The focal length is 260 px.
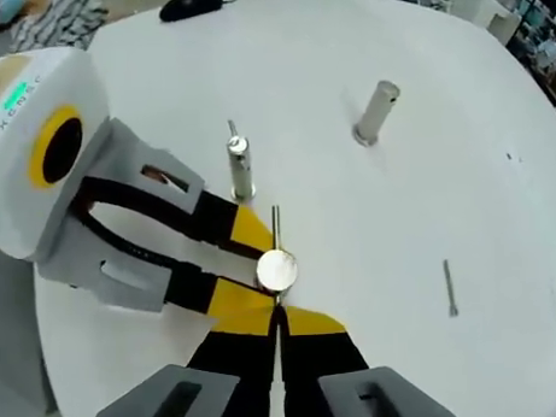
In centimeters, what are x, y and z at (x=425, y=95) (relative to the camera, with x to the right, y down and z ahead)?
(19.4, -14.4, 27.1)

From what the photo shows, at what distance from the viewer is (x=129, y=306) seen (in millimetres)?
94

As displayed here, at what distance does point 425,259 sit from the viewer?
187 mm

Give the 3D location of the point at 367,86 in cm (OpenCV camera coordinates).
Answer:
(10.6, -14.2, 26.3)

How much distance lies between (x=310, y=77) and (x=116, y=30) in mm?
372

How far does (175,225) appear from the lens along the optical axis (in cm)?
12.8

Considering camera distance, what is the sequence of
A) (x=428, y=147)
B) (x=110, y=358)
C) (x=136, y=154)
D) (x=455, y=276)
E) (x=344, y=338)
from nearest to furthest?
1. (x=344, y=338)
2. (x=136, y=154)
3. (x=110, y=358)
4. (x=455, y=276)
5. (x=428, y=147)

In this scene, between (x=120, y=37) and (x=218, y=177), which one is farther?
(x=120, y=37)

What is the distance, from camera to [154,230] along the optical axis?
0.18 m

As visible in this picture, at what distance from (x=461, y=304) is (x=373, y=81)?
26.2 cm

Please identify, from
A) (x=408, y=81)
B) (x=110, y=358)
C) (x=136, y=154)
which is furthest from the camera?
(x=408, y=81)

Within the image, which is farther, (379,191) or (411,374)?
(379,191)

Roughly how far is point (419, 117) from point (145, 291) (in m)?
0.30

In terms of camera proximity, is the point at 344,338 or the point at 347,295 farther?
the point at 347,295

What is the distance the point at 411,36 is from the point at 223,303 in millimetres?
505

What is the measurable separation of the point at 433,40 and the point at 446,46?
0.03 m

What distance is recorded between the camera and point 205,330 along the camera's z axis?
0.16 m

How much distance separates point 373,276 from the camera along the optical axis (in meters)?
0.18

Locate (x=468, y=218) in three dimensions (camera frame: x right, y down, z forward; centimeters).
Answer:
(19.1, 1.3, 20.5)

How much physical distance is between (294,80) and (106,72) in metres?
0.26

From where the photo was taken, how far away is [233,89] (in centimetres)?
24.4

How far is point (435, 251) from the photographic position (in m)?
0.19

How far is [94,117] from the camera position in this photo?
0.07 m
